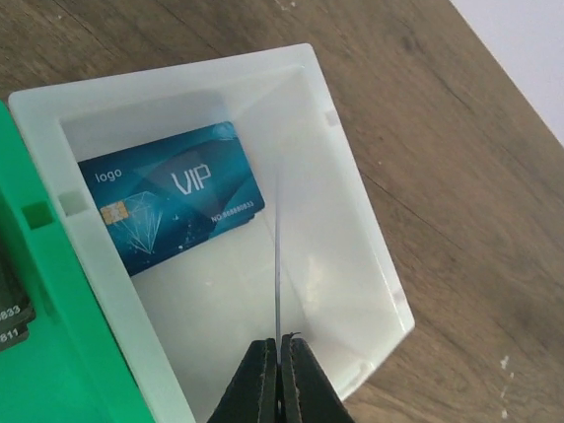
Question: Tell me how far into the scene the point at (278,62) sits, measured from the camera. Measure in cm.
Answer: 16.4 centimeters.

Question: Is the point at (82,144) more distant from the camera than 39 centimeters? Yes or no?
Answer: No.

Question: how far away is the point at (363,200) from the point at (278,62)
Measure in cm.
Answer: 7.1 centimeters.

